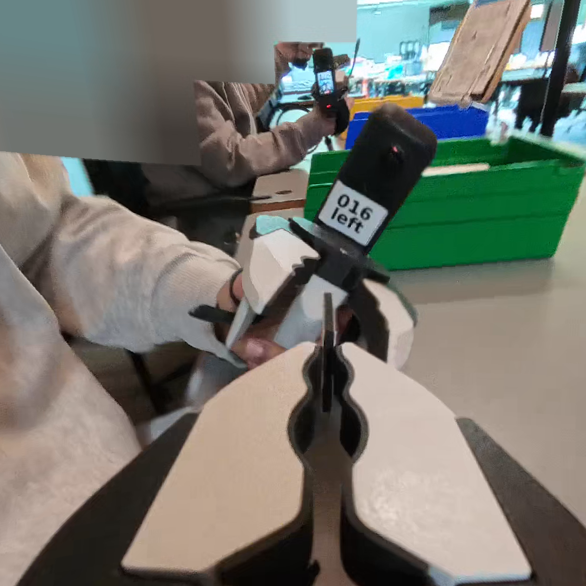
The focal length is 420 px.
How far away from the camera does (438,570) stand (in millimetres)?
56

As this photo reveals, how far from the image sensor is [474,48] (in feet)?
4.066

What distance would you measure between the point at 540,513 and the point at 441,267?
444mm

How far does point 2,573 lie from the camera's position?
19.9cm

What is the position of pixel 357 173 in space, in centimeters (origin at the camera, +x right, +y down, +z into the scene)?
(4.2, -7.1, 28.0)

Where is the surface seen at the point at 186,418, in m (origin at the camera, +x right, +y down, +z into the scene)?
(-0.023, 0.029, 0.093)

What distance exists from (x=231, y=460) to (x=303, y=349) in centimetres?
4.7

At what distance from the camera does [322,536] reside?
0.642 ft

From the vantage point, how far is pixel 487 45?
1.186 metres

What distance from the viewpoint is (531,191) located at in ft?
1.419

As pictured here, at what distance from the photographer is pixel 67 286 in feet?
1.263

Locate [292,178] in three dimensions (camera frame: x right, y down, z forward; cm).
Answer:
(0.7, -23.7, 100.1)

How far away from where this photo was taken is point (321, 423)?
0.900 feet

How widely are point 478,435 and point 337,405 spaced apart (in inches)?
8.28

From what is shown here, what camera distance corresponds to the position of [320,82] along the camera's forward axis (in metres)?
1.101
